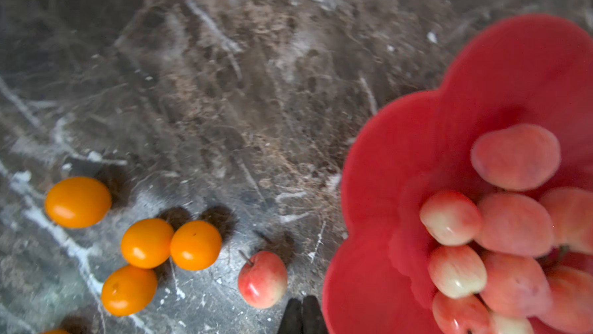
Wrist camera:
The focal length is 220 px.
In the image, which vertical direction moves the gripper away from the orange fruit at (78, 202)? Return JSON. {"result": "down"}
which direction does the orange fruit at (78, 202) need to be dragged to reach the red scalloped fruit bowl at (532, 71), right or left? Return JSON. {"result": "right"}
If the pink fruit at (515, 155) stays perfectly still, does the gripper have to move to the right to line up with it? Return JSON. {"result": true}
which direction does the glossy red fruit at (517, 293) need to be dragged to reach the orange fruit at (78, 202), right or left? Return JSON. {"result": "left"}
